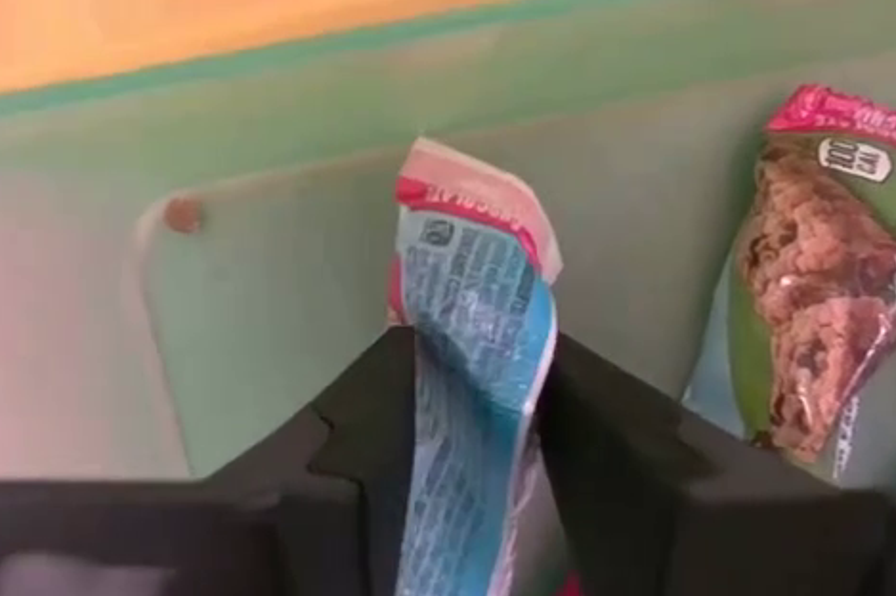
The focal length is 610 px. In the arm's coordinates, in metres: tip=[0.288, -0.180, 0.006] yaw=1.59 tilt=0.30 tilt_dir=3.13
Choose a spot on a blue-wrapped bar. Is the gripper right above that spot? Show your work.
Blue-wrapped bar: at (472, 337)
Going straight down, the gripper lands at: (474, 372)
Gap right in the image ≈ -0.002 m
Gap up in the image ≈ 0.009 m
Image right, in the arm's axes = (cos(yaw), sin(yaw)) = (cos(1.59), sin(1.59)) = (-0.019, 1.000)
Image up, in the arm's axes = (-sin(yaw), cos(yaw)) = (-1.000, -0.019)
Move = gap right × image right + gap up × image up = -0.002 × (-0.019, 1.000) + 0.009 × (-1.000, -0.019) = (-0.009, -0.002) m
Target = tip + move = (0.288, -0.180) + (-0.009, -0.002) = (0.279, -0.182) m
Distance to move = √((-0.009)² + (-0.002)²) = 0.009 m
Lined up (within 0.02 m)? 0.009 < 0.02, so yes
